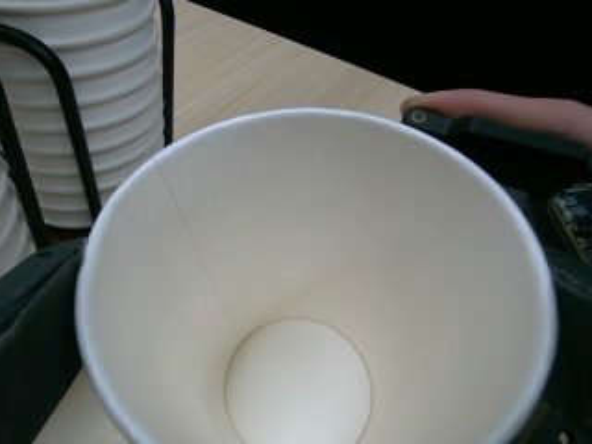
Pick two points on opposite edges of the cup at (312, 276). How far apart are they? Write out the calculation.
Real span ≈ 7.7 cm
Opposite edges: (80, 276), (548, 276)
Span in pixels = 548 − 80 = 468 px
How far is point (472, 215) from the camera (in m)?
0.075
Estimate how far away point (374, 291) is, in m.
0.104
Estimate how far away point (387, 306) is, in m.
0.102
